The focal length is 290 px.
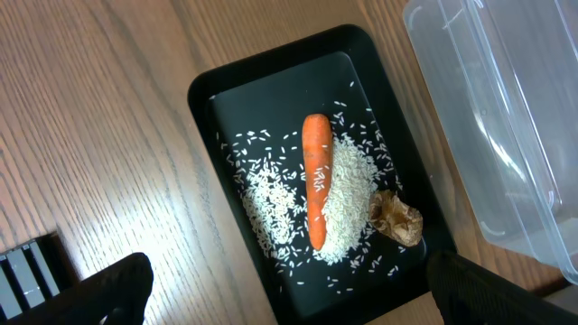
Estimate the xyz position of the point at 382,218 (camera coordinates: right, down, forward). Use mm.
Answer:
(94, 57, 304)

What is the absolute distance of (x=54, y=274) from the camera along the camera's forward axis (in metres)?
0.263

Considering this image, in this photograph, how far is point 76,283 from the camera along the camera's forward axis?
0.919 feet

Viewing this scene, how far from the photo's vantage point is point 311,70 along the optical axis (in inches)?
12.52

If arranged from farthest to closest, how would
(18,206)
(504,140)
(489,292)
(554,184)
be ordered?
(554,184) > (18,206) > (504,140) > (489,292)

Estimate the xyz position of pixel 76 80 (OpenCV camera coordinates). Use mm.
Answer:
(-215, -82, 290)

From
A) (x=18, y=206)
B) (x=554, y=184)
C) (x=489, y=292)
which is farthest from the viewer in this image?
(x=554, y=184)

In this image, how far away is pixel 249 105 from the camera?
0.307 meters

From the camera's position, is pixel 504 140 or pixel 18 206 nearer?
pixel 504 140

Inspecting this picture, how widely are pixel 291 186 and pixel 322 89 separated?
110mm

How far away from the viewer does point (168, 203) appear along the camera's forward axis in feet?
0.967

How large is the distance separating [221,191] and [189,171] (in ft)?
0.128

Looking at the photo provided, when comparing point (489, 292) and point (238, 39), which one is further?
point (238, 39)

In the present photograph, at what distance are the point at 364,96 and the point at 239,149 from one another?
0.486 feet

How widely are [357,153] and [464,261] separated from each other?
24.1cm

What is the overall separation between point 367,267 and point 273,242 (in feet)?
0.345

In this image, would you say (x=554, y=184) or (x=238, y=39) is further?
(x=554, y=184)

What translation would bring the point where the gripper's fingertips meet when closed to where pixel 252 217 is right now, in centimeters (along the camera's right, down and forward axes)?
(-3.9, 2.2, 20.7)

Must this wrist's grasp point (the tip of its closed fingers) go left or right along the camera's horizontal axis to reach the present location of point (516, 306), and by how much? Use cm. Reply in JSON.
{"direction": "right", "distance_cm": 4.8}

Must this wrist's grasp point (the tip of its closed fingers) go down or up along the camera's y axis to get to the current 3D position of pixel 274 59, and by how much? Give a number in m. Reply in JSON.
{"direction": "up", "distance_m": 0.139}

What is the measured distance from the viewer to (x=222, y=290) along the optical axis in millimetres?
297

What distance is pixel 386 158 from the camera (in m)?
0.323

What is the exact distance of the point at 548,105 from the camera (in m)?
0.330

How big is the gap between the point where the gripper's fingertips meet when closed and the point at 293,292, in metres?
0.232

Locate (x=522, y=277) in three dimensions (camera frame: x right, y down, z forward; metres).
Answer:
(0.271, 0.135, 0.340)

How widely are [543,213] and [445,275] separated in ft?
0.723

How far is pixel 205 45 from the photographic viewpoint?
30.7cm
